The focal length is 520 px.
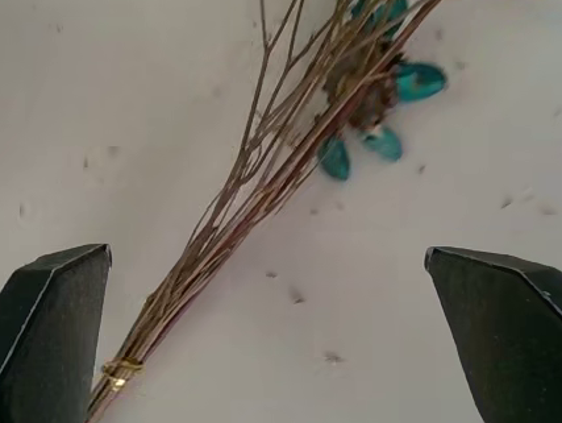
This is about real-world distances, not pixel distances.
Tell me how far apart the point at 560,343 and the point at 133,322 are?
0.377 feet

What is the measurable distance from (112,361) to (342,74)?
110 millimetres

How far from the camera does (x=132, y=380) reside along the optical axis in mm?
150

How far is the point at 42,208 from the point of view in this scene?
0.166 m

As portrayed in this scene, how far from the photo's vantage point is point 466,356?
0.311 feet

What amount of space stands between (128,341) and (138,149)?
61 millimetres

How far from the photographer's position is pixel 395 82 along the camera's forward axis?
166 millimetres

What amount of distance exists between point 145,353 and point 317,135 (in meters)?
0.083

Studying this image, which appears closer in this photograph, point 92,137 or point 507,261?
point 507,261

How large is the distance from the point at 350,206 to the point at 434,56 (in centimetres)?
5.7

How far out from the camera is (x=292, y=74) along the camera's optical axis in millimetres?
169

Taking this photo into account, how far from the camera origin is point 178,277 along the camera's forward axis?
0.153 m

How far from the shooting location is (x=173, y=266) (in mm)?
156

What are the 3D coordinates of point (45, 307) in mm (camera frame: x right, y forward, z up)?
(-32, 68, -13)

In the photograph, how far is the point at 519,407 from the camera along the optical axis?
0.080 metres

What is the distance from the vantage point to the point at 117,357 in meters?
0.146

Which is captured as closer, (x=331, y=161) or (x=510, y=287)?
(x=510, y=287)

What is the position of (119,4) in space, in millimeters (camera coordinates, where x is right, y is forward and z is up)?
(-58, 180, 74)

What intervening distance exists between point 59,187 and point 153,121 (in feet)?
0.125

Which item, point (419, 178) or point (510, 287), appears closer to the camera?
point (510, 287)

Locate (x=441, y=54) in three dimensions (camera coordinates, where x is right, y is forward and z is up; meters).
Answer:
(0.052, 0.174, 0.051)
